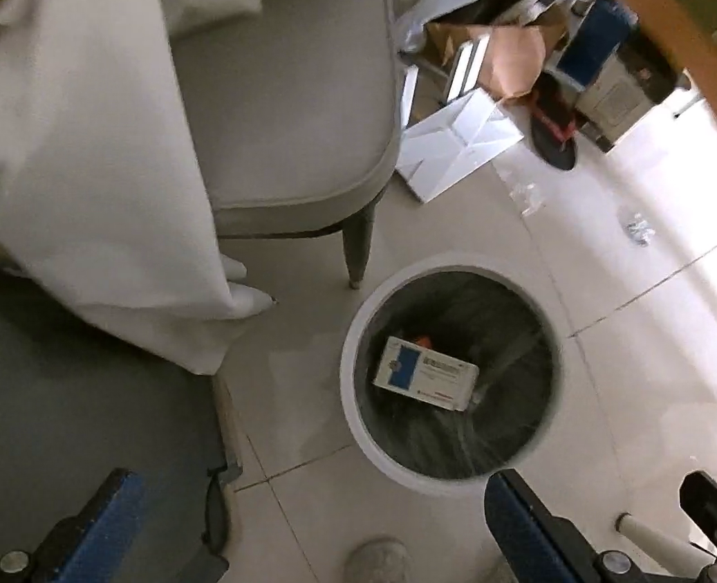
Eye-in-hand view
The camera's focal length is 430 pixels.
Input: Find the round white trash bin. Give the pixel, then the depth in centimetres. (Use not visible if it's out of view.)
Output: (451, 480), 38.5 centimetres
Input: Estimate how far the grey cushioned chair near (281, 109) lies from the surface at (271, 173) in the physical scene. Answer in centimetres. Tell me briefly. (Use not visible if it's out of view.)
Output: They're about 5.2 centimetres apart.
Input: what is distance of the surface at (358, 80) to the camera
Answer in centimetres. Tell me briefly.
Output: 28.3 centimetres, roughly.
